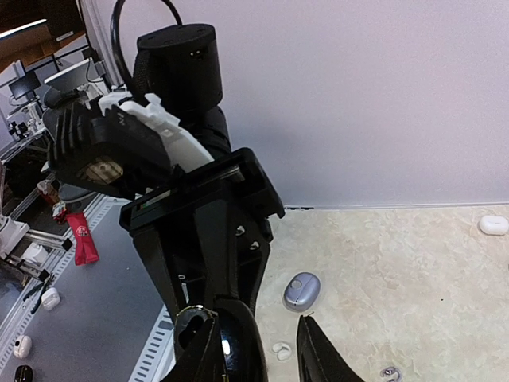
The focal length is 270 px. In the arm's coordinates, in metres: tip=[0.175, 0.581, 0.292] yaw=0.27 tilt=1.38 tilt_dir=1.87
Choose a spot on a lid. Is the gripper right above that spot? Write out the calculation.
Lid: pixel (238, 351)
Where the gripper would land: (263, 338)
Error right in the picture ≈ -0.010 m
Error up in the picture ≈ -0.006 m
Picture right, in the arm's axes = (cos(yaw), sin(yaw)) = (cos(0.27), sin(0.27)) = (0.964, 0.267)
Picture up, in the arm's axes = (-sin(yaw), cos(yaw)) = (-0.267, 0.964)
Move = error right * picture right + error up * picture up = -0.010 * (0.964, 0.267) + (-0.006) * (-0.267, 0.964) = (-0.008, -0.008) m
Target = tip + move = (0.175, 0.581) + (-0.008, -0.008) = (0.167, 0.573) m
Distance to move = sqrt((-0.008)^2 + (-0.008)^2) = 0.011 m
Lined up (within 0.02 m)? 0.011 < 0.02, so yes
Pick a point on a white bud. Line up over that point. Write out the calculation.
White bud: pixel (281, 348)
Where the gripper would land: (263, 338)
Error right in the picture ≈ -0.020 m, after correcting for the viewing angle (in raw pixels, the point is right of the landing spot)
Error up in the picture ≈ 0.095 m, after correcting for the viewing angle (in raw pixels, the point is below the landing spot)
Picture right, in the arm's axes = (cos(yaw), sin(yaw)) = (cos(0.27), sin(0.27)) = (0.964, 0.267)
Picture up, in the arm's axes = (-sin(yaw), cos(yaw)) = (-0.267, 0.964)
Move = error right * picture right + error up * picture up = -0.020 * (0.964, 0.267) + 0.095 * (-0.267, 0.964) = (-0.045, 0.086) m
Target = tip + move = (0.175, 0.581) + (-0.045, 0.086) = (0.130, 0.667) m
Distance to move = sqrt((-0.045)^2 + 0.086^2) = 0.097 m
Lined up before moving (within 0.02 m)? 0.097 >= 0.02, so no
